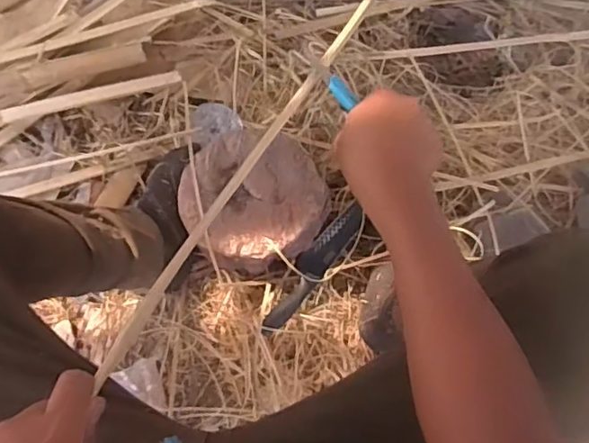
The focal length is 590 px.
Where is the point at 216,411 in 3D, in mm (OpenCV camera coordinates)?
(-109, 263, 814)

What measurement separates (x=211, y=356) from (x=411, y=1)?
722 mm

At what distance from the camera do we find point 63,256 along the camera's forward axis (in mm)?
668

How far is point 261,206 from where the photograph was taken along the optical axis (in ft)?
2.781

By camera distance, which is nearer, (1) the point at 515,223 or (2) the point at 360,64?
(1) the point at 515,223

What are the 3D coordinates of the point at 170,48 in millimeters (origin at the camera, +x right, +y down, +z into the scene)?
(-231, -321, 1084)

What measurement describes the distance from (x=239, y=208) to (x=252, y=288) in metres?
0.125

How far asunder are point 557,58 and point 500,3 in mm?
151

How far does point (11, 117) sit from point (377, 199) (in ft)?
2.521

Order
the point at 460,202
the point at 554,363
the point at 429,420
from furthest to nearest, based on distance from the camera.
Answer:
1. the point at 460,202
2. the point at 554,363
3. the point at 429,420

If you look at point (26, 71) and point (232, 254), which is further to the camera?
point (26, 71)

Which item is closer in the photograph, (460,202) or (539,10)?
(460,202)

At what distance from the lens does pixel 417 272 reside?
0.430 metres

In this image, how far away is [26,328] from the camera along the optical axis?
0.514 meters

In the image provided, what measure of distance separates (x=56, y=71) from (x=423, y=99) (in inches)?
24.70

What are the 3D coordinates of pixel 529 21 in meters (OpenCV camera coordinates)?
(0.439, -0.374, 1.099)

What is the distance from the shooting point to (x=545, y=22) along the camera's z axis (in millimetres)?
1087

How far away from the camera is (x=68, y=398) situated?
0.334 meters

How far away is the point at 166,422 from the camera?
50.0cm

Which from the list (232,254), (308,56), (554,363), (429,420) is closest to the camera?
(429,420)

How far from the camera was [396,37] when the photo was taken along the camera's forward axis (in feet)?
3.499

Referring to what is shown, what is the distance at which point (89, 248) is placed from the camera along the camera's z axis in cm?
74.4

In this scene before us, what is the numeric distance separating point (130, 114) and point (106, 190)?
0.156 metres
